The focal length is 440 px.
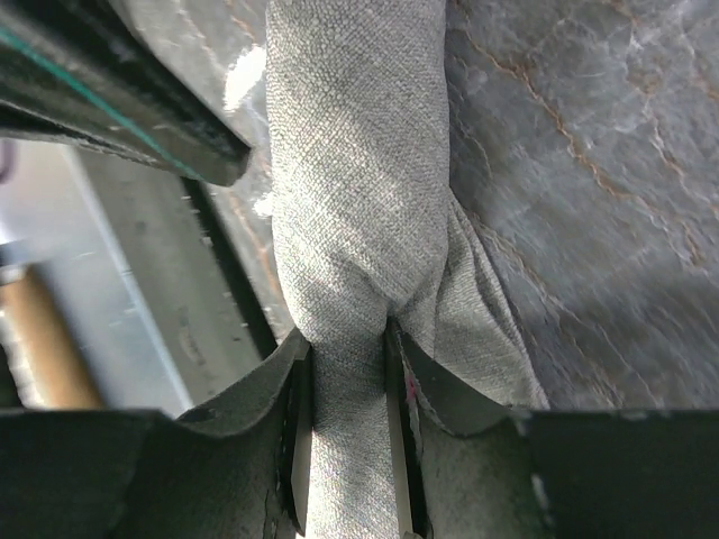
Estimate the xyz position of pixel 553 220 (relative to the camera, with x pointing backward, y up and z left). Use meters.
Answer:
(-0.112, 0.013, -0.050)

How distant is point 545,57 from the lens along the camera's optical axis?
10.1 centimetres

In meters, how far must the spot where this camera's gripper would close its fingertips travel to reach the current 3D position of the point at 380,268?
0.041

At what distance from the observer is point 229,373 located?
26.0 cm

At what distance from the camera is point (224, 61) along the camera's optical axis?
17.5cm

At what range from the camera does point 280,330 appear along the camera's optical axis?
0.214 metres

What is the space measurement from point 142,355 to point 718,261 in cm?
37.0

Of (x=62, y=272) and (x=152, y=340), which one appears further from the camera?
(x=62, y=272)

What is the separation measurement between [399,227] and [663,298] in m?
0.064

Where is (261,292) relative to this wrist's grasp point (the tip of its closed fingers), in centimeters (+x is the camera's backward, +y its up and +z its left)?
(-6.4, 1.0, 4.5)

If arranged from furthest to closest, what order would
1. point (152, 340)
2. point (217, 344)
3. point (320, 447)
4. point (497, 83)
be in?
1. point (152, 340)
2. point (217, 344)
3. point (320, 447)
4. point (497, 83)

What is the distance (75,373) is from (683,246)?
55.7cm

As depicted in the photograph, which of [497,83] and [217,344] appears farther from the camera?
[217,344]

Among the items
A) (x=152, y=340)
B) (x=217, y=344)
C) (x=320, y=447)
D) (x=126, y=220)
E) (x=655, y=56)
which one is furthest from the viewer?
(x=152, y=340)

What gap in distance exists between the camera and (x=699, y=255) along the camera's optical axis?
94 millimetres

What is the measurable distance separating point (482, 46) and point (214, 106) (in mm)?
124

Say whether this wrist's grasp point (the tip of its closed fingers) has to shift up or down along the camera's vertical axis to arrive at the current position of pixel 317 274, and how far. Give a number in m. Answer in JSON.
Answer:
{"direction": "up", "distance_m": 0.020}

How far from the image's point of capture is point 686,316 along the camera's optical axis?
0.099 meters

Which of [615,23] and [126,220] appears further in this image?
[126,220]

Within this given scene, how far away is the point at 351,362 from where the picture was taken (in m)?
0.126

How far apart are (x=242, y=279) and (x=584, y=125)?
172 millimetres

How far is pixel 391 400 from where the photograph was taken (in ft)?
0.372

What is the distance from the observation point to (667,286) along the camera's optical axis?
0.327 feet

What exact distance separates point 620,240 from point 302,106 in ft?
0.268

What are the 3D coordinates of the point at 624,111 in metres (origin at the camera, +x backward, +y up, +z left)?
(-0.094, 0.034, -0.058)

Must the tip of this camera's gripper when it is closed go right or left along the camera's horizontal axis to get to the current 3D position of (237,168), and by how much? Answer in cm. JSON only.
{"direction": "left", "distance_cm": 1.9}

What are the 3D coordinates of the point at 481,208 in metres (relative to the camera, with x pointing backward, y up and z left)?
(-0.124, 0.018, -0.035)
